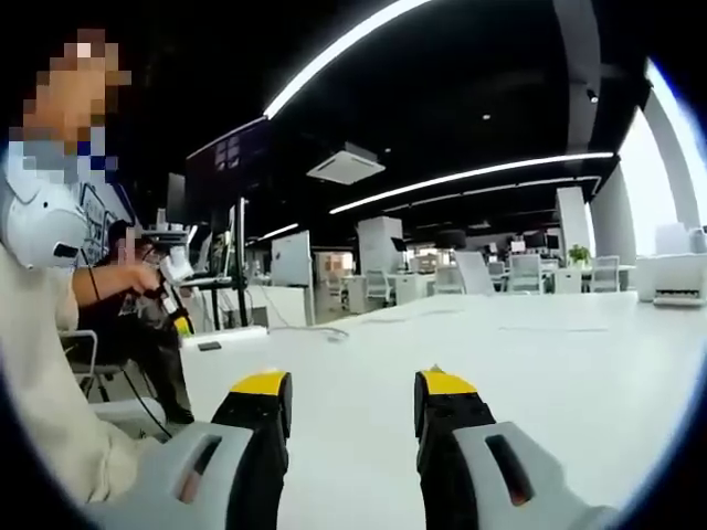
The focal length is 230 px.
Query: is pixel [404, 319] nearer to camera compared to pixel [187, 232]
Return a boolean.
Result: true
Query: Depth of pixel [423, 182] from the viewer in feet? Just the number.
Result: 13.3
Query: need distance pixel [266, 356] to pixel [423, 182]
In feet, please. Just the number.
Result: 14.2
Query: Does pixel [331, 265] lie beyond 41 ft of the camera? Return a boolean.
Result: false
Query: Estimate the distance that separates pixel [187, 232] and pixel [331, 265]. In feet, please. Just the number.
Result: 10.8
